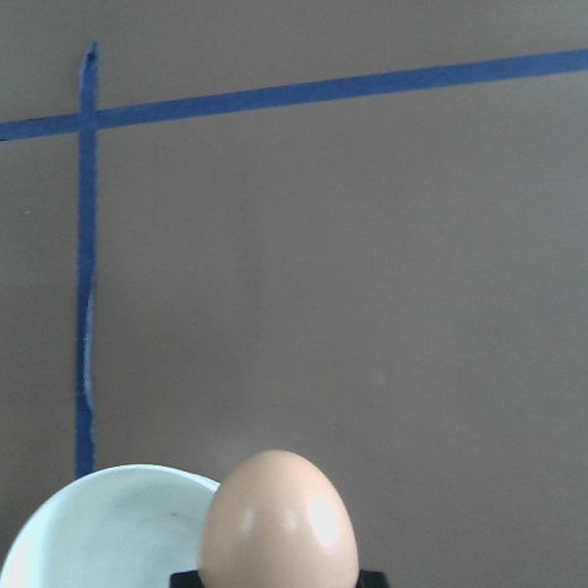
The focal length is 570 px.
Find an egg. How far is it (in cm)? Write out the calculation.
Location: (277, 532)
Edge pixels: (206, 519), (349, 519)
Size in the image = 349 − 206 = 143 px
Real size ≈ 3.9 cm
Depth = focal length × real size / size in the image = 570 × 3.9 / 143 = 15.5 cm
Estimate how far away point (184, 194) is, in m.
0.283
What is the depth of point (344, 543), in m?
0.151
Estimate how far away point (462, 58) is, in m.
0.266
